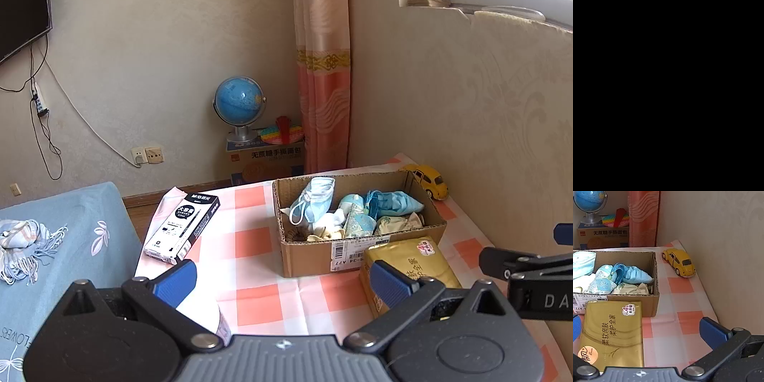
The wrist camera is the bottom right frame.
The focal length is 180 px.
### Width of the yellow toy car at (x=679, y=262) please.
roughly 5.4 centimetres

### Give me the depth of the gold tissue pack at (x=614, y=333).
It's about 26.1 centimetres away.

